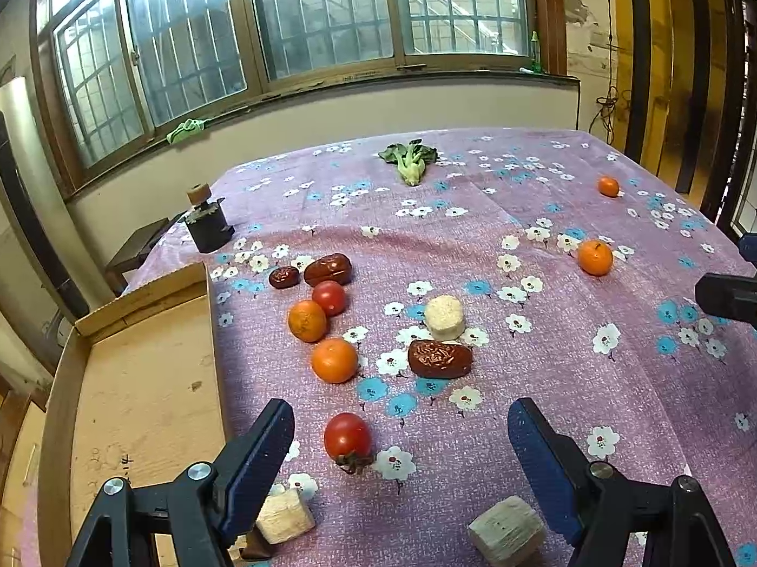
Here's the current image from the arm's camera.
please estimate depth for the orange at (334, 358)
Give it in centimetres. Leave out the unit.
22
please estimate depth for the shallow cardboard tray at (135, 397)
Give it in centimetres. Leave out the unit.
23
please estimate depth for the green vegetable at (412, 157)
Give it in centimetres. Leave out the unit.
49
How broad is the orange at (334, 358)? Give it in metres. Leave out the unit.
0.03
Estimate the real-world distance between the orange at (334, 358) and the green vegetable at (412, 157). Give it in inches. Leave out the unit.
16
